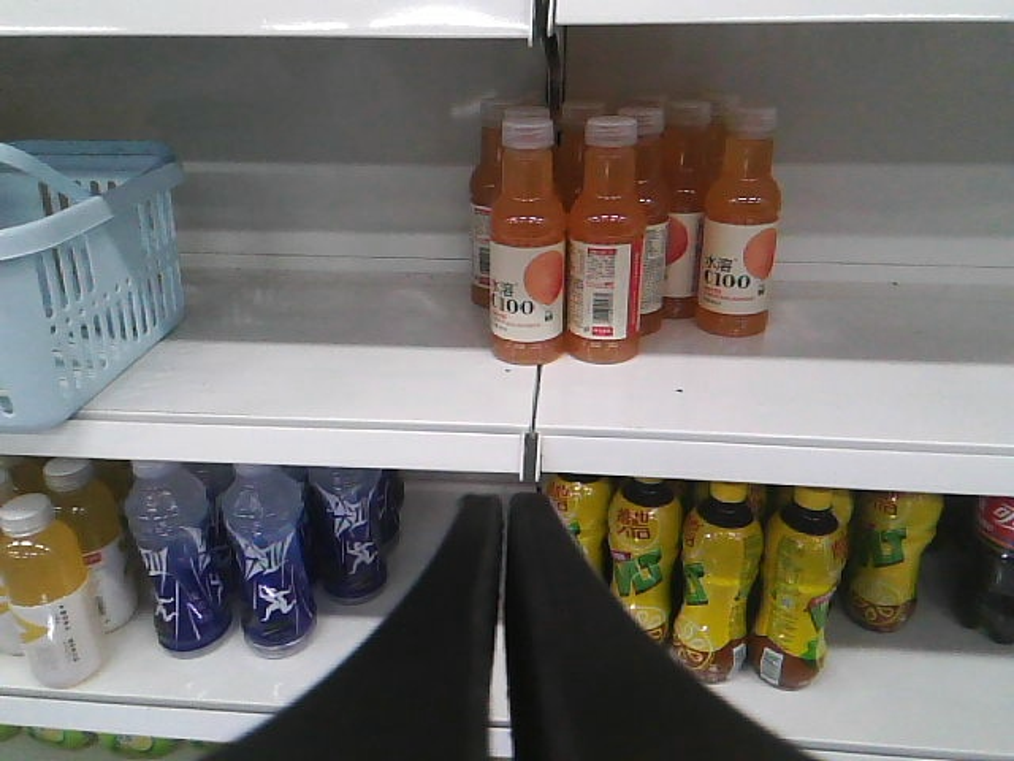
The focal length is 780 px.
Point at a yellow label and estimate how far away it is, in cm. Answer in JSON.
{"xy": [720, 555], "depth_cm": 66.7}
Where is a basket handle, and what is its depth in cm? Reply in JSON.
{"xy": [72, 186], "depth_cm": 55.2}
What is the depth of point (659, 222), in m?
0.670
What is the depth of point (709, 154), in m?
0.705
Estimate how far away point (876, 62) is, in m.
0.758
